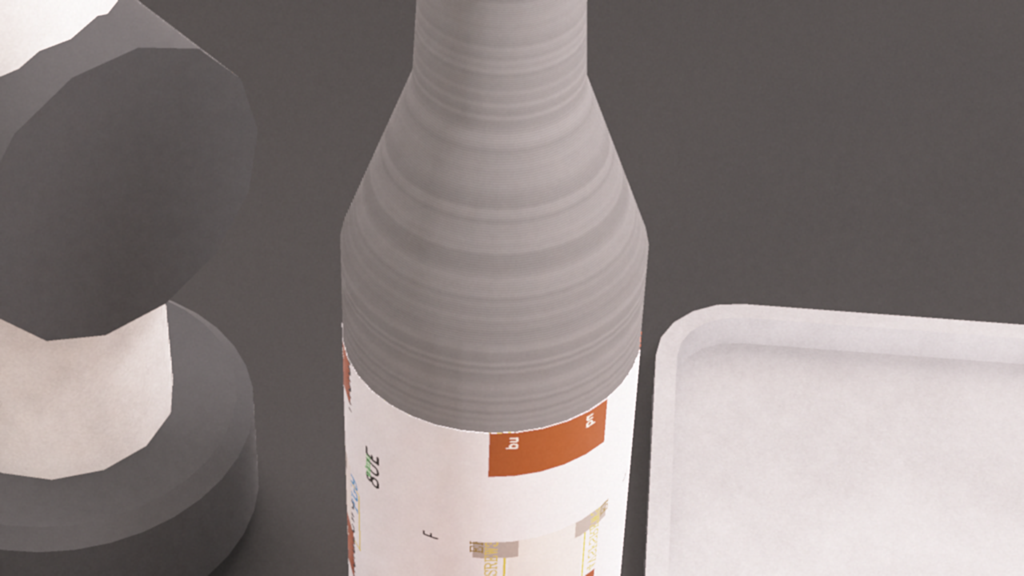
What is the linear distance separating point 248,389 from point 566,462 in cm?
13.8

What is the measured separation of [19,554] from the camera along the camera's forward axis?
52.9 cm

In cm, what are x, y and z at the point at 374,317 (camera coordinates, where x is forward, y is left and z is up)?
(43.6, 2.6, -0.6)

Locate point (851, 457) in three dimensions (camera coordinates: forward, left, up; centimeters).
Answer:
(59.7, -8.8, -4.4)

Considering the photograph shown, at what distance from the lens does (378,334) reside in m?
0.44

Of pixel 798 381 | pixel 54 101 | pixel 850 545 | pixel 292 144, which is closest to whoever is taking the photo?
pixel 54 101

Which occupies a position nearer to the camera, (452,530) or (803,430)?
(452,530)

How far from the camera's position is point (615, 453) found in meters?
0.47

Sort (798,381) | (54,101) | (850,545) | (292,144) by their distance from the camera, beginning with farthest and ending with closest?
(292,144), (798,381), (850,545), (54,101)

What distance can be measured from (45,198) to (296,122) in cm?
24.0

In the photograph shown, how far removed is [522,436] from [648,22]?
329 millimetres

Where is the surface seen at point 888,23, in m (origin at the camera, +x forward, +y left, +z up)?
(0.752, -0.123, 0.086)

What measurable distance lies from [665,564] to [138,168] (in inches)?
6.47

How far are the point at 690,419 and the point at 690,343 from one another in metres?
0.03

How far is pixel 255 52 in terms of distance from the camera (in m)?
0.73

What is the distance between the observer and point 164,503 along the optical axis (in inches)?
21.12

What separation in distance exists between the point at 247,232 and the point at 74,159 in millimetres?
197

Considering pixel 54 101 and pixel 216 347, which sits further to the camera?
pixel 216 347

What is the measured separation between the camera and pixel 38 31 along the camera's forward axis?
458mm

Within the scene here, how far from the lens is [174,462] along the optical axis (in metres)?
0.55

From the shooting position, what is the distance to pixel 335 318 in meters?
0.64

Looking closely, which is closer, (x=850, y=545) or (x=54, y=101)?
(x=54, y=101)

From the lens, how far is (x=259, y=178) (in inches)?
26.85
